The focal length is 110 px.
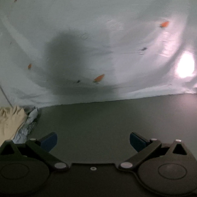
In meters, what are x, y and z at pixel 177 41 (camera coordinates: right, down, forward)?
(0.359, -0.270, 0.377)

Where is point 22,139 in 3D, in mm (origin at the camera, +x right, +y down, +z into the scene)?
(-354, 185, 420)

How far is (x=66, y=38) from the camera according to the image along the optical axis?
0.439 metres

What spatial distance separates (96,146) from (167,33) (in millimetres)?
550

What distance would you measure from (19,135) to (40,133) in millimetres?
106

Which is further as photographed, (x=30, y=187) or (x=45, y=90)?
(x=45, y=90)

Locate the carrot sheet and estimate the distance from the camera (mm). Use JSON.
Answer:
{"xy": [107, 45], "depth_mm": 441}

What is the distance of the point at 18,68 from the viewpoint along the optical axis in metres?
0.526

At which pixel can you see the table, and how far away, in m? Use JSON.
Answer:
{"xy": [115, 118], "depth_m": 0.465}

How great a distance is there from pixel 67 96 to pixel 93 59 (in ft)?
0.820

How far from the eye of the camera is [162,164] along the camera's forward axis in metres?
0.051

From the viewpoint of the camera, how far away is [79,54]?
0.472 meters

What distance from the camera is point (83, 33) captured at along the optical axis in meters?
0.425

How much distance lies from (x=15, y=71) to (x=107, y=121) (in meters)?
0.598

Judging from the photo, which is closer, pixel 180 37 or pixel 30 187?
pixel 30 187

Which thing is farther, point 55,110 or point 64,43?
point 55,110

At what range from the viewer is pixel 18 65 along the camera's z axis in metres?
0.515

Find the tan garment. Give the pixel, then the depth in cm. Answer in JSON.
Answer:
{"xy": [5, 121], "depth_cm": 41.6}

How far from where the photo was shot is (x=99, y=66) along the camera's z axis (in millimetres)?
490

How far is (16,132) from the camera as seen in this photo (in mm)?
402
